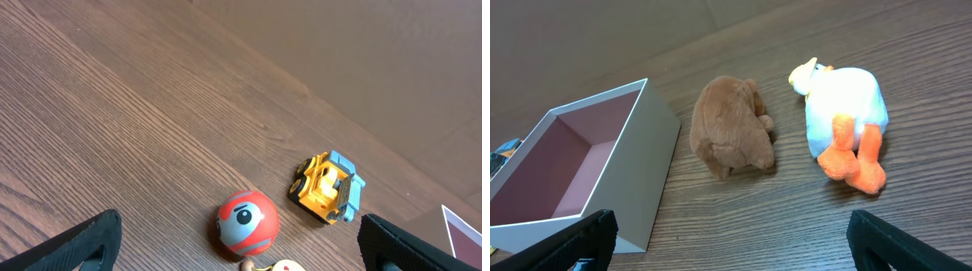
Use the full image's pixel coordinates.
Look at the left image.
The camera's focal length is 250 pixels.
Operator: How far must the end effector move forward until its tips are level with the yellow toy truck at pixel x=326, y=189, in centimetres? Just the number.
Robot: 15.3
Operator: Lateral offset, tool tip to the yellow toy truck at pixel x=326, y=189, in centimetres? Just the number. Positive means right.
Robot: +9.7
